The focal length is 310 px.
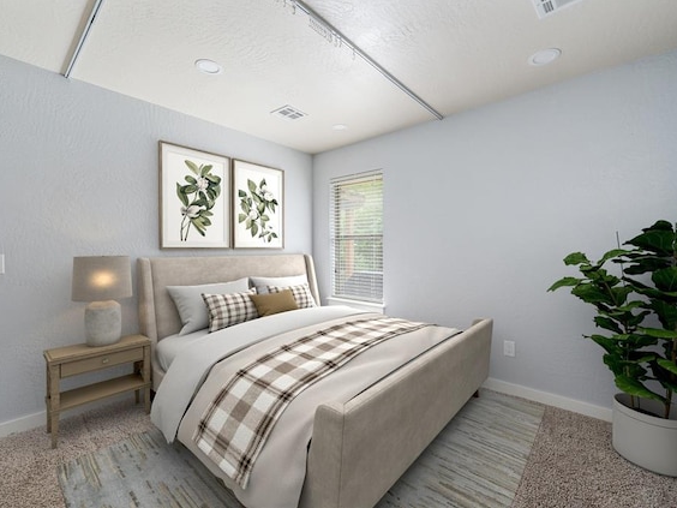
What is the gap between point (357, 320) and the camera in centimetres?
274

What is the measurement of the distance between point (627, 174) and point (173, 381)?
11.4 feet

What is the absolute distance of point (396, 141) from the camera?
138 inches

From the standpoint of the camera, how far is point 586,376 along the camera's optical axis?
94.5 inches

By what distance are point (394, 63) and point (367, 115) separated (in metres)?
0.90

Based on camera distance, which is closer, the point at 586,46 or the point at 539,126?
the point at 586,46

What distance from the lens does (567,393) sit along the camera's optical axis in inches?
98.0

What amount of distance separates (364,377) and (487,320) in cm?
146

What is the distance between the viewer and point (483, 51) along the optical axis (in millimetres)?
2087

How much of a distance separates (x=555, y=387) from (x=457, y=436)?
1.05 m

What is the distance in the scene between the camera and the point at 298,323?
256 centimetres

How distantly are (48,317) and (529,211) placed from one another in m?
3.94

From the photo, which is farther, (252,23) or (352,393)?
(252,23)

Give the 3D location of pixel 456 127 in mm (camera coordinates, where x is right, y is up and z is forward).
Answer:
(1179, 1255, 3058)

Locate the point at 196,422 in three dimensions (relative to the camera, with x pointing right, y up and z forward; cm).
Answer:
(-78, -93, 171)

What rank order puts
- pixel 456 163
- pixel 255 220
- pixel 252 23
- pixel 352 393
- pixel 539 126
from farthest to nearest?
pixel 255 220, pixel 456 163, pixel 539 126, pixel 252 23, pixel 352 393

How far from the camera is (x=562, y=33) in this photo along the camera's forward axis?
6.27 feet

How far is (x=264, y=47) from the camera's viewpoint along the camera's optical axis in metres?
2.05

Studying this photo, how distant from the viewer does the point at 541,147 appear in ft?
8.50

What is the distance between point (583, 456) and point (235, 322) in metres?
2.67

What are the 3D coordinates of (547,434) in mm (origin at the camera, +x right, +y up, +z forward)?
(1482, -1274, 2166)

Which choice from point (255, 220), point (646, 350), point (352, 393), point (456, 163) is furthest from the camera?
point (255, 220)

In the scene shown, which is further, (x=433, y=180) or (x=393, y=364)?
(x=433, y=180)
